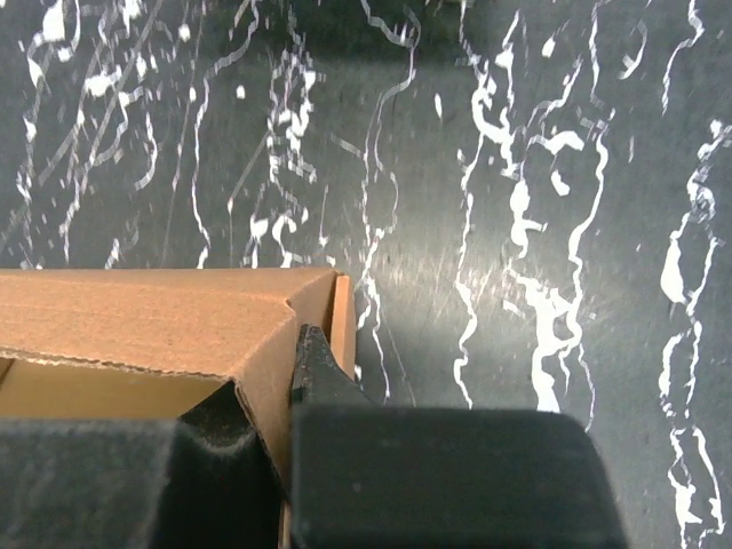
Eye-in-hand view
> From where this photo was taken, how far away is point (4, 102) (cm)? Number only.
26.5
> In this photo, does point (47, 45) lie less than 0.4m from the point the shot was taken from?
Yep.
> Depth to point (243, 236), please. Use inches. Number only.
9.8
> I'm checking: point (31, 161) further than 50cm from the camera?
Nope.
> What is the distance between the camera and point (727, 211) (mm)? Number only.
238
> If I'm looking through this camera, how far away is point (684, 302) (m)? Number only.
0.235
